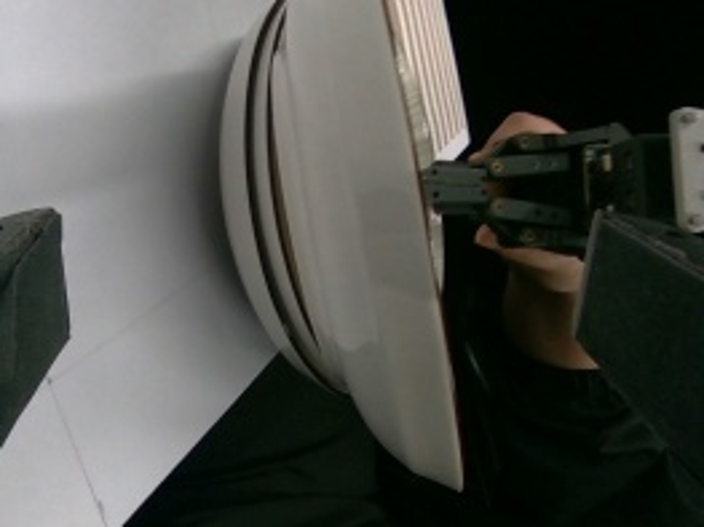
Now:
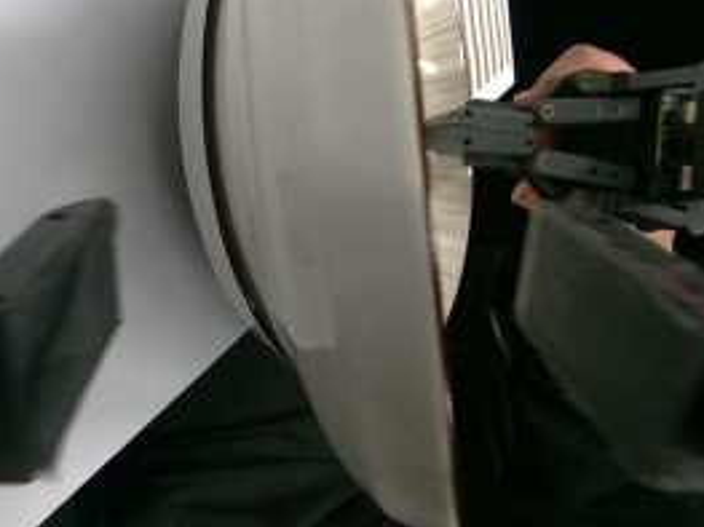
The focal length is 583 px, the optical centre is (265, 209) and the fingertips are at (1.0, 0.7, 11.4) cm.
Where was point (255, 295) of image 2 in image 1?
[292, 316]
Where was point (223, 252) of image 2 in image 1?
[262, 284]
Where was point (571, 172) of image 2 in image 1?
[520, 215]
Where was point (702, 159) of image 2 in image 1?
[620, 198]
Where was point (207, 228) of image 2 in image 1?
[247, 267]
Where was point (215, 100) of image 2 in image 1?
[258, 158]
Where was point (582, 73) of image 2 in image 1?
[521, 135]
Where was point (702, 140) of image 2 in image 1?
[618, 183]
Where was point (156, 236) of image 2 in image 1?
[200, 283]
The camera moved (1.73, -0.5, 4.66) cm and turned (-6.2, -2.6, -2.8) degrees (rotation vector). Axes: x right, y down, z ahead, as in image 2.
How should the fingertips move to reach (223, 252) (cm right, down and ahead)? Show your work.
In image 1: (262, 284)
Lens distortion: small
Corrected for the turn = (262, 284) rotated by (6.2, 2.6, 2.8) degrees = (286, 221)
Shift in x = 286 - 223 = 63 px
Pixels from centre = 286 - 265 = 21 px
Depth = (focal length * move right - pixels from centre * move ahead) / shift = (583 * 1.73 - 21 * 4.66) / 63 = (1008.59 - 97.86) / 63 = 910.73 / 63 = 14.5 cm
Right of the camera = (x - centre x) * depth / focal length = (223 - 265) * 14.5 / 583 = -1.0 cm
Down from the camera = (y - centre y) * depth / focal length = (252 - 209) * 14.5 / 583 = 1.1 cm
From the fingertips = (right, down, depth) - fingertips = (-1.0, 1.1, 14.5) - (1.0, 0.7, 11.4) = (-2.0, 0.4, 3.1) cm
Is that point where the fingertips would close? no
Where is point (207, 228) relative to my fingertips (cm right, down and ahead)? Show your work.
In image 1: (247, 267)
Lens distortion: small
Corrected for the turn = (247, 267) rotated by (6.2, 2.6, 2.8) degrees = (272, 203)
Shift in x = 272 - 207 = 65 px
Pixels from centre = 272 - 265 = 7 px
Depth = (focal length * move right - pixels from centre * move ahead) / shift = (583 * 1.73 - 7 * 4.66) / 65 = (1008.59 - 32.62) / 65 = 975.97 / 65 = 15.0 cm
Right of the camera = (x - centre x) * depth / focal length = (207 - 265) * 15.0 / 583 = -1.5 cm
Down from the camera = (y - centre y) * depth / focal length = (228 - 209) * 15.0 / 583 = 0.5 cm
From the fingertips = (right, down, depth) - fingertips = (-1.5, 0.5, 15.0) - (1.0, 0.7, 11.4) = (-2.5, -0.2, 3.6) cm
Is that point where the fingertips would close? no
